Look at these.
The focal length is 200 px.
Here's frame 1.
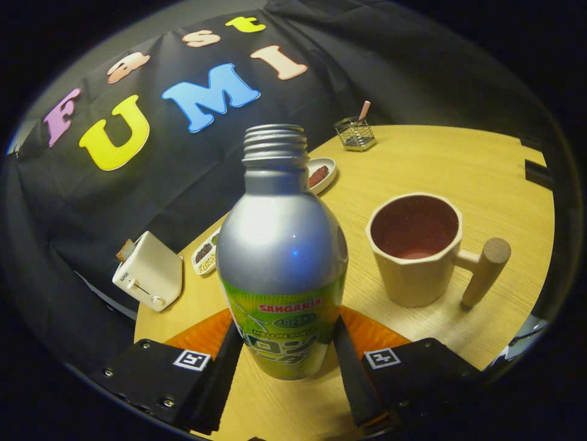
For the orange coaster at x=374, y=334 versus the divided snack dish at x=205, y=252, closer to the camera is the orange coaster.
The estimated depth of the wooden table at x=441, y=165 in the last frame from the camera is 13 inches.
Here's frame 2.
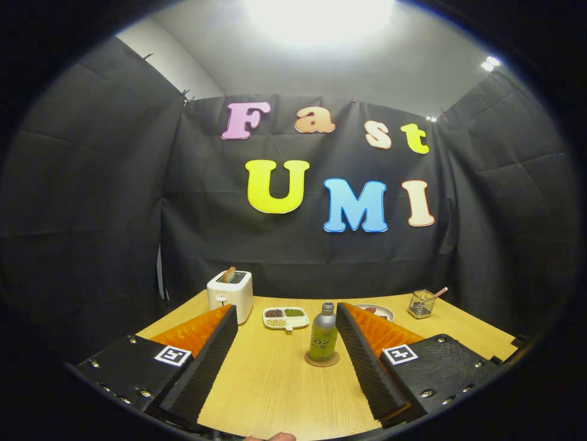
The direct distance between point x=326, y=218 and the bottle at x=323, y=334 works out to 27 inches.
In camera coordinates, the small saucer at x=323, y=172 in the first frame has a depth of 20 inches.
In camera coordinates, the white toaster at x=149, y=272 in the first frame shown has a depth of 13 inches.
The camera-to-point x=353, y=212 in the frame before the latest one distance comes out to 14 inches.
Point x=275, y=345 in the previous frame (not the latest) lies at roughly 3 inches from the camera.
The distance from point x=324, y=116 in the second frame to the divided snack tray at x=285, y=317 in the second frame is 48 inches.
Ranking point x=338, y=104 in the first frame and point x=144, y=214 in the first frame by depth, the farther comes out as point x=338, y=104 in the first frame.
